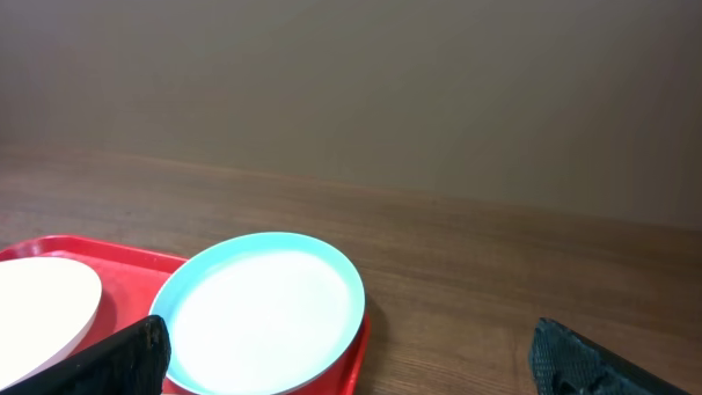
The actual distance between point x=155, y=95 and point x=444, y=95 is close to 0.497 metres.
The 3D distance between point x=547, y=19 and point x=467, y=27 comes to 0.099 metres.
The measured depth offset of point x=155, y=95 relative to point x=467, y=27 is 0.156 metres.
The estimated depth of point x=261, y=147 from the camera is 0.657 metres.
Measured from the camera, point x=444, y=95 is 0.551 metres away.
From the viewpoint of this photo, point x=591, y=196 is 0.562 metres away.
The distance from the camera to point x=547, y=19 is 0.481 metres.
